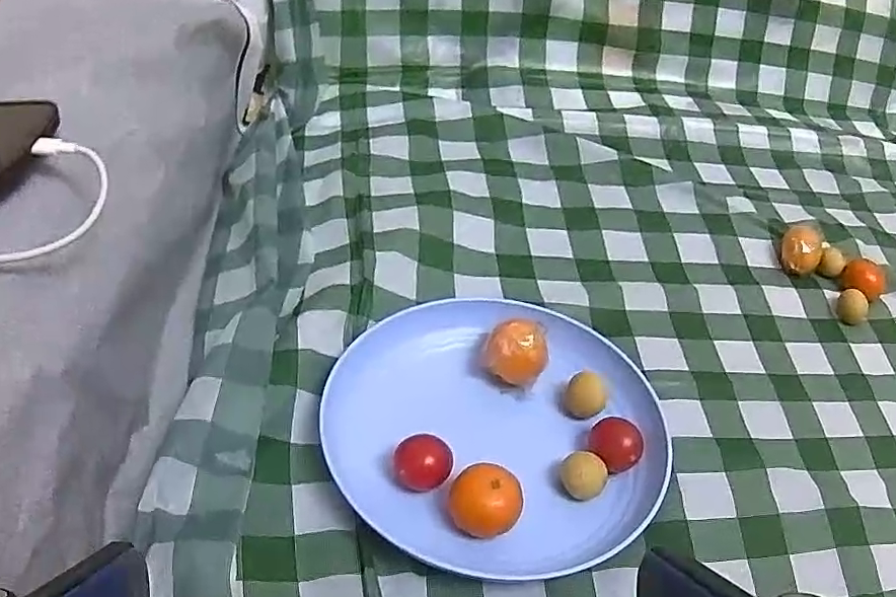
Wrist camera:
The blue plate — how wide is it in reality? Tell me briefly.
My estimate is 19.7 centimetres.
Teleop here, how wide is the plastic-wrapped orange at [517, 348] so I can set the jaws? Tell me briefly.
I'd put it at 3.9 centimetres.
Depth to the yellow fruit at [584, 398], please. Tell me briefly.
Roughly 44.0 centimetres.
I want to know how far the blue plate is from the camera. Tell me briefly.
Looks like 45.7 centimetres.
